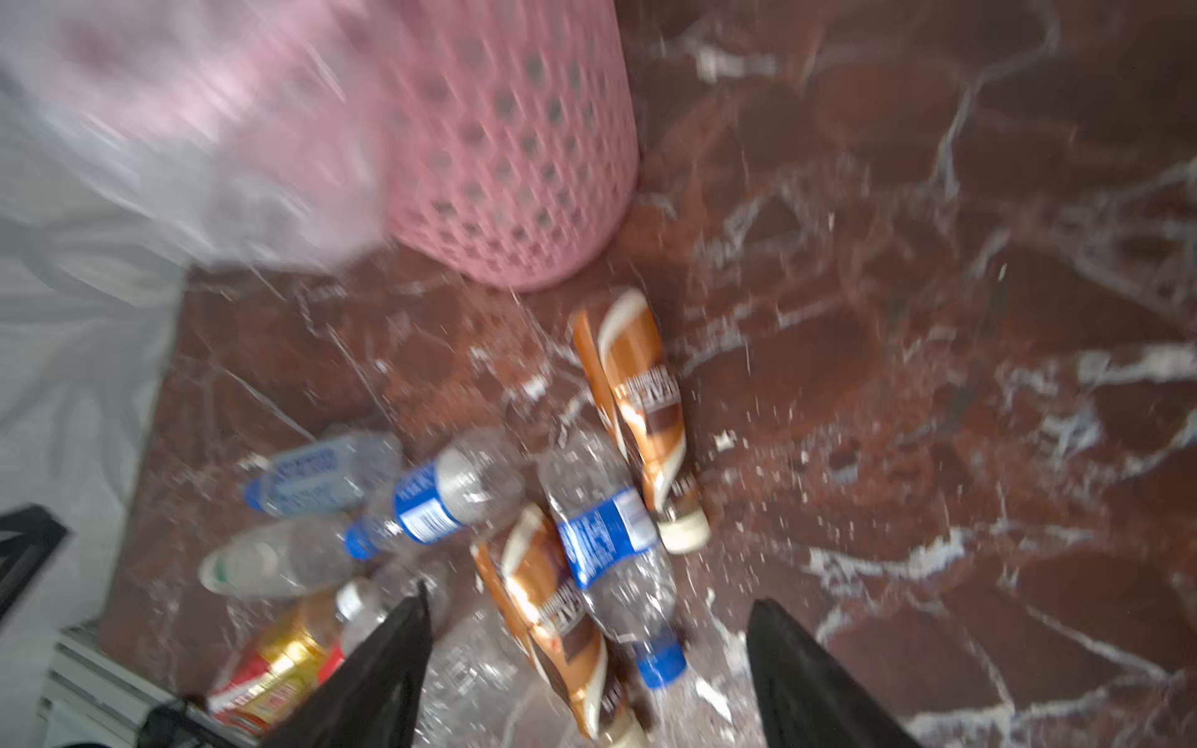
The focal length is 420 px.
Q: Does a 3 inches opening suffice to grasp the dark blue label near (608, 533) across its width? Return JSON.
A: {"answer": true}
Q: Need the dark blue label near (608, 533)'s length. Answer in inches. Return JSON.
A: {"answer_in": 2.3}
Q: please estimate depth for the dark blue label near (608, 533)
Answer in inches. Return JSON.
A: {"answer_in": 10.8}
